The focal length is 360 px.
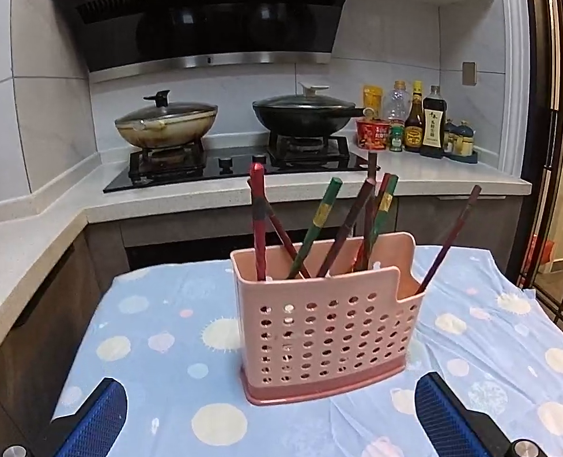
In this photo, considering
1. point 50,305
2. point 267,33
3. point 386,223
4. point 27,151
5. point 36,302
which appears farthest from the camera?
point 267,33

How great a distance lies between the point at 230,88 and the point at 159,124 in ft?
1.484

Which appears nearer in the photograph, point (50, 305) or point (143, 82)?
point (50, 305)

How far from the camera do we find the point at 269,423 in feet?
0.976

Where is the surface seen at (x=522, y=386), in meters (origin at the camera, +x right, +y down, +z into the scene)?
(0.289, 0.174, 0.316)

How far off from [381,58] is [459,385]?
52.44 inches

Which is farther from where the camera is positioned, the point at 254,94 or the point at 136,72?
the point at 254,94

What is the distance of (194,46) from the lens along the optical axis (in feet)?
3.604

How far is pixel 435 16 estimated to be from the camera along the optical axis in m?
1.261

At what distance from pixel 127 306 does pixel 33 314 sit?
0.195 m

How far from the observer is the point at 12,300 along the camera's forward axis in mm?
406

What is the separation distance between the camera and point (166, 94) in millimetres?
964

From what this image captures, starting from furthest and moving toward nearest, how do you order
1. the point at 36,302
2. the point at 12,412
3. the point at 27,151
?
the point at 27,151
the point at 36,302
the point at 12,412

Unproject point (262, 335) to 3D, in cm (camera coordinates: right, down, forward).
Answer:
(-1.6, 9.2, 29.6)

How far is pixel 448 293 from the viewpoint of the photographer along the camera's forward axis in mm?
505

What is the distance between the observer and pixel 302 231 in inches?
35.00

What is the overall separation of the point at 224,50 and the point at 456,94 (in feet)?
3.050

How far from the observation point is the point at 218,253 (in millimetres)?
872

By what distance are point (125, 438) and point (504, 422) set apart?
384mm

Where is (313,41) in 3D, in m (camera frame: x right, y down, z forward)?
(0.120, -0.680, 1.155)

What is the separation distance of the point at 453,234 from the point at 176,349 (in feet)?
1.093

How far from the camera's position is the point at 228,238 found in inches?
33.78

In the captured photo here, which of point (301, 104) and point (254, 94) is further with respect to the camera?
point (254, 94)
